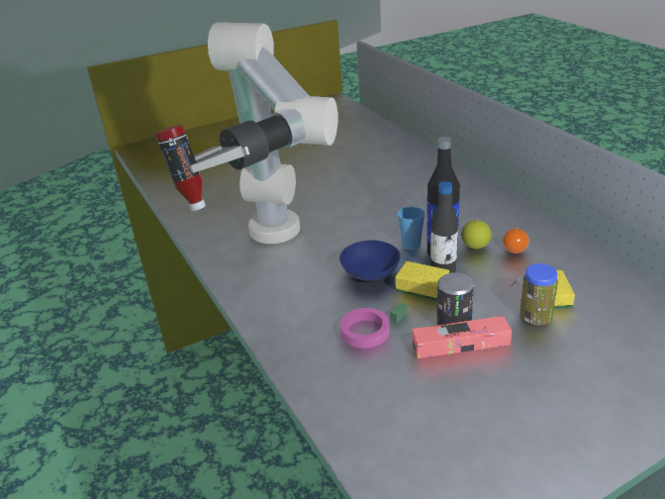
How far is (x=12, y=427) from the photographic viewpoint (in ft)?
8.313

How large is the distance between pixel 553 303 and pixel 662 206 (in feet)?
1.403

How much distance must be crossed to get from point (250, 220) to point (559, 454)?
98.8cm

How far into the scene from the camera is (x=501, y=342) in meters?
1.319

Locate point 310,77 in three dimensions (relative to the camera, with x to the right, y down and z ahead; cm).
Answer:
(-8.5, -65.8, 253.7)

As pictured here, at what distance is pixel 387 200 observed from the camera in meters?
1.866

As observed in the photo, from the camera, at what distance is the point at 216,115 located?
2429mm

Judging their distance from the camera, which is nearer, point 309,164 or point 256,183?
point 256,183

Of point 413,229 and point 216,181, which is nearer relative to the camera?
point 413,229

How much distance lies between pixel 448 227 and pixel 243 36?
1.976 ft

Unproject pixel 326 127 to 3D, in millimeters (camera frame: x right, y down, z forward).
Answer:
(-13, -257, 1388)

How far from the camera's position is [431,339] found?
130.3 cm

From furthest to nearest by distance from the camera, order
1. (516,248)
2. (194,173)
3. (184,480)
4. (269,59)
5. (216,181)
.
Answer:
(184,480), (216,181), (516,248), (269,59), (194,173)

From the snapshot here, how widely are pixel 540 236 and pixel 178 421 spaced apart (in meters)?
1.536

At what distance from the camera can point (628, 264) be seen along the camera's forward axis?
1.525 meters

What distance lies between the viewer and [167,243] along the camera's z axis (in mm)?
2575

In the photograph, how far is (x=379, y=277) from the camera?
1511mm
